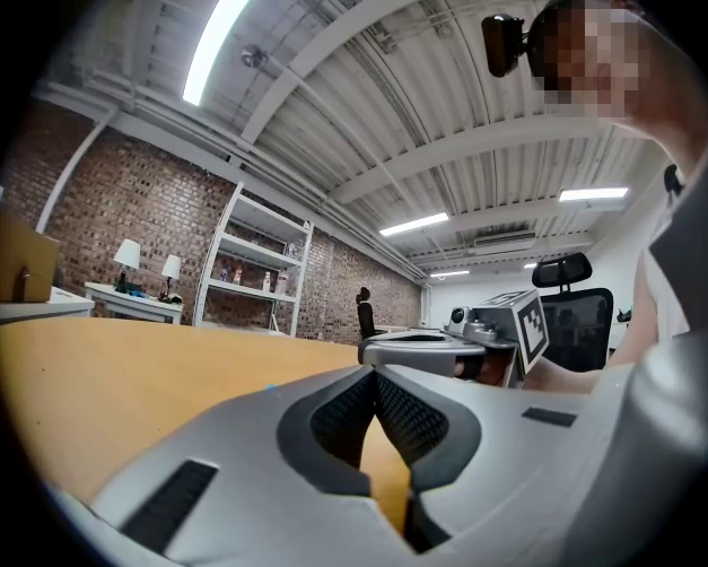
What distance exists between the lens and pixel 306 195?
2.32 meters

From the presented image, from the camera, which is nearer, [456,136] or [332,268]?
[456,136]

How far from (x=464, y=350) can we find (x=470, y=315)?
0.07 m

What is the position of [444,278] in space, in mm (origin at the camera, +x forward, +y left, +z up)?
(4873, -2794, 149)

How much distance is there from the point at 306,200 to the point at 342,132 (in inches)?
43.30

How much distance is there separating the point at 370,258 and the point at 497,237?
2.94 metres

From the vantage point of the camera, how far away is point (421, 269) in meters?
5.16

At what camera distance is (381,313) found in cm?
408.1

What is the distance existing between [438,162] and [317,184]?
1.88m

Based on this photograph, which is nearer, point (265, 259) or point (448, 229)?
point (265, 259)

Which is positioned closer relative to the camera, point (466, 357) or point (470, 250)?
point (466, 357)

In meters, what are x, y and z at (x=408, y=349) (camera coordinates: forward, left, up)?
(0.126, -0.042, -0.052)

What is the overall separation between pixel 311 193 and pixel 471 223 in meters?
2.89

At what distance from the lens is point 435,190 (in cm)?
240.2

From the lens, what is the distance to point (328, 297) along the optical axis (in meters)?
2.94

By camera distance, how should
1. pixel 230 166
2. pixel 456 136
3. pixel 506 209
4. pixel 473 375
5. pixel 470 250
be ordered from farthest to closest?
pixel 470 250 > pixel 506 209 > pixel 230 166 > pixel 456 136 > pixel 473 375

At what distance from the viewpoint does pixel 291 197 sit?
8.120 ft

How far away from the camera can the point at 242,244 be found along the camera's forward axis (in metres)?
1.47

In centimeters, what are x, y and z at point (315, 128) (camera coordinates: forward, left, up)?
(159.7, 49.5, 185.2)

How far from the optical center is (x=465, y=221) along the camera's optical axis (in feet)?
8.91

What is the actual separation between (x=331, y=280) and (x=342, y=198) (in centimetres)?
140.3

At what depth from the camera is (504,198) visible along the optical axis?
2.12 m

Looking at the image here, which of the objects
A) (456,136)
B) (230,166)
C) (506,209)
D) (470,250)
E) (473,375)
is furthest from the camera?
(470,250)
